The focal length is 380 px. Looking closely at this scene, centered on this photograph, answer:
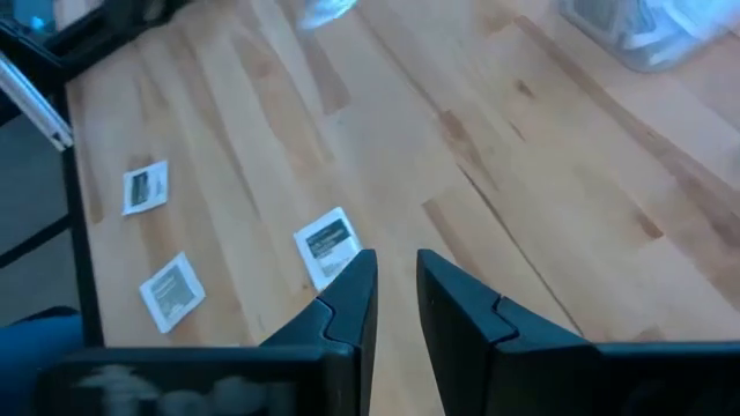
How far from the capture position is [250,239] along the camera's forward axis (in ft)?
1.126

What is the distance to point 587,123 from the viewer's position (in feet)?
0.975

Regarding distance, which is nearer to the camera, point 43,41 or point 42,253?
point 43,41

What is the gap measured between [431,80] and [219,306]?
0.281m

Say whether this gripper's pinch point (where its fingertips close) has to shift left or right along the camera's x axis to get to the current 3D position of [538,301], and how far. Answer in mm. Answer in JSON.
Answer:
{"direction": "right", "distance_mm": 110}

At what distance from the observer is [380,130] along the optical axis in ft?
1.135

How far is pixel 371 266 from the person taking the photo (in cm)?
9.3

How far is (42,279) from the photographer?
1.514m

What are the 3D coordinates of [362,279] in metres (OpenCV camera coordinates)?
(-0.001, 0.016, 0.085)

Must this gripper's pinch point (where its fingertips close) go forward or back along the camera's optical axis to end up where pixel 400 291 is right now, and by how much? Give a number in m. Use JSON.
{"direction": "forward", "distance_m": 0.183}

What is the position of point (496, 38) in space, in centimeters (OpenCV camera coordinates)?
(11.9, -15.5, 34.6)

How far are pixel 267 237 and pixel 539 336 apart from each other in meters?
0.303

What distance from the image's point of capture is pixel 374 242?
31.1 centimetres

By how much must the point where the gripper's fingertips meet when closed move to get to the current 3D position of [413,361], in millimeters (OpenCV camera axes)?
(23, 94, 163)

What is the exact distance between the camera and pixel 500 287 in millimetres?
274

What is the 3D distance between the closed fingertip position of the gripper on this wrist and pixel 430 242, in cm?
19.4

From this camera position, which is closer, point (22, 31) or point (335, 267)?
point (335, 267)

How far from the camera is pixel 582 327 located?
25.2 cm

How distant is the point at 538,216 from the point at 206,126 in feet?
1.118

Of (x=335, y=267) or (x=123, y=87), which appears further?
(x=123, y=87)

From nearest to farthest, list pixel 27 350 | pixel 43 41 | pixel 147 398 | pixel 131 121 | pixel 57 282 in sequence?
1. pixel 147 398
2. pixel 131 121
3. pixel 43 41
4. pixel 27 350
5. pixel 57 282

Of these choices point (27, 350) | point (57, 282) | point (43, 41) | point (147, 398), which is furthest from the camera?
point (57, 282)

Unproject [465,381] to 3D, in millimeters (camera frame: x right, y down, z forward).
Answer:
(19, 34, 73)

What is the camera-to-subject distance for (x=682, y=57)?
28.8 centimetres

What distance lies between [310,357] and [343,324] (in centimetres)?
3.1

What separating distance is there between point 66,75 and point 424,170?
0.502 m

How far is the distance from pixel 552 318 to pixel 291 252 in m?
0.209
